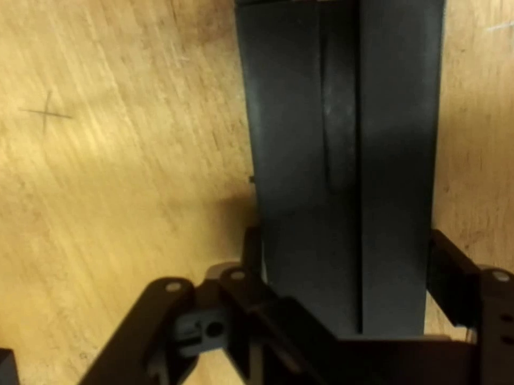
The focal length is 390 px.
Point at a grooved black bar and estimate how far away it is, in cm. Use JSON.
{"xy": [401, 23], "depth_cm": 12.4}
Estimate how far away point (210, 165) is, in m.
0.157
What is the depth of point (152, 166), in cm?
15.8
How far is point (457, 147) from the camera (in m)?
0.150
